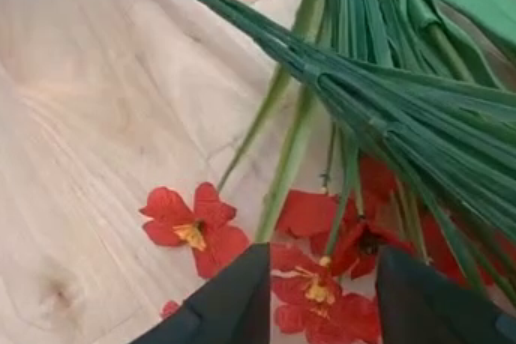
Would the hand remain short of the red blossoms at (315, 287) following a 20 mm forward move along its axis? Format: JSON

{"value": true}

Can you confirm the jaws are lined up with the red blossoms at (315, 287) to within 14 mm? Format: JSON

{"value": false}

